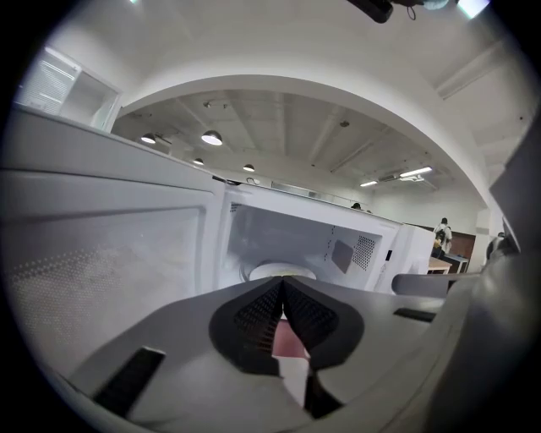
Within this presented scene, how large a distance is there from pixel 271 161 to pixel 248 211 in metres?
4.831

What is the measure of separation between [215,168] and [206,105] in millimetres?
2888

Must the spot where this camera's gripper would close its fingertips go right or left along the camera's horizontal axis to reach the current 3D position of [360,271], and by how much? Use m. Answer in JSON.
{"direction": "right", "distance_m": 0.176}

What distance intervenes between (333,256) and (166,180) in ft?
1.407

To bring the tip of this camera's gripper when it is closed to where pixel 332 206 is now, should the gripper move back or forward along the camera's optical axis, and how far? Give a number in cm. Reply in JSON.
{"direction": "forward", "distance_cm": 8.1}

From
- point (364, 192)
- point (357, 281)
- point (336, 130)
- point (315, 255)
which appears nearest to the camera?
point (357, 281)

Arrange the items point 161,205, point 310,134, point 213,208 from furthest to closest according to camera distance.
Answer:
1. point 310,134
2. point 213,208
3. point 161,205

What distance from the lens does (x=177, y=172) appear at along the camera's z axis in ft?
0.293

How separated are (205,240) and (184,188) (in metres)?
0.084

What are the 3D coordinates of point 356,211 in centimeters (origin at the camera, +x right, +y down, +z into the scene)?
(13.5, -0.7, 19.0)

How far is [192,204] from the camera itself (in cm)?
12.1

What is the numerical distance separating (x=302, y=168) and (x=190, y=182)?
5.082 metres

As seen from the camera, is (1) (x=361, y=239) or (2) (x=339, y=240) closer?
(1) (x=361, y=239)

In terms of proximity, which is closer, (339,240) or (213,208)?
(213,208)

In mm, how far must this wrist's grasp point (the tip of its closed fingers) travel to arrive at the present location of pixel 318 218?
115

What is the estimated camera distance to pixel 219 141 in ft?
8.370

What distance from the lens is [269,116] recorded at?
260.1cm

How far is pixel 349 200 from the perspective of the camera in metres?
4.770

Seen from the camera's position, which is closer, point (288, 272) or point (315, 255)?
point (288, 272)

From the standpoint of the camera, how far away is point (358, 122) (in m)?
1.979

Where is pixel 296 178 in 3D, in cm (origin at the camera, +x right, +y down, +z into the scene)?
(83.4, -145.4, 479.9)

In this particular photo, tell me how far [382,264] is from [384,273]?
25 mm

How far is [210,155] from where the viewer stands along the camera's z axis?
15.728 ft

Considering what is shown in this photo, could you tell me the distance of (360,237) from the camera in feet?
0.865

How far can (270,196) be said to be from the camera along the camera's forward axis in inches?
7.61

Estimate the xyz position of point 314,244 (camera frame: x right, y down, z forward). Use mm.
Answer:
(143, 104, 448)

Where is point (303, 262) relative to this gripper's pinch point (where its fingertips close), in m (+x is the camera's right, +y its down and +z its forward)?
(0.095, 0.115, 0.335)
